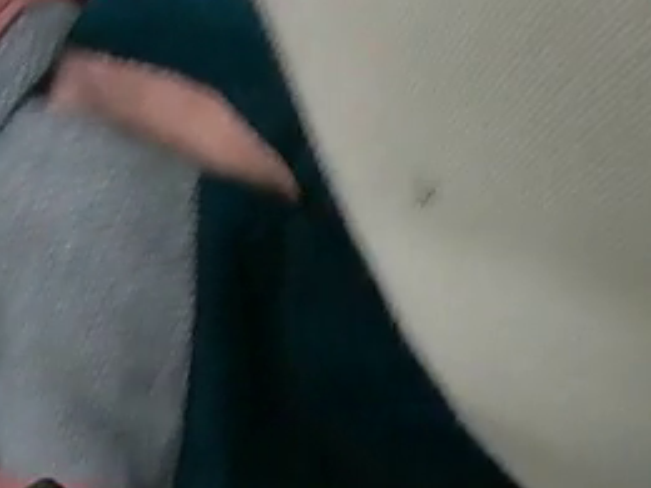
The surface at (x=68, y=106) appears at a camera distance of 215 mm.
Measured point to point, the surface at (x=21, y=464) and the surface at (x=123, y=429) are 21 mm apart.
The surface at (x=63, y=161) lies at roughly 205 mm from the camera.
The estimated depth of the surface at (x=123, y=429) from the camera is 190 mm.
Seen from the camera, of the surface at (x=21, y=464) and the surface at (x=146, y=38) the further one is the surface at (x=146, y=38).
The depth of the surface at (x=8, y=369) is 193 mm.
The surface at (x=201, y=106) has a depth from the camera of 217 mm.
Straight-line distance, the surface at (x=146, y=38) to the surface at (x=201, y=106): 22 mm.
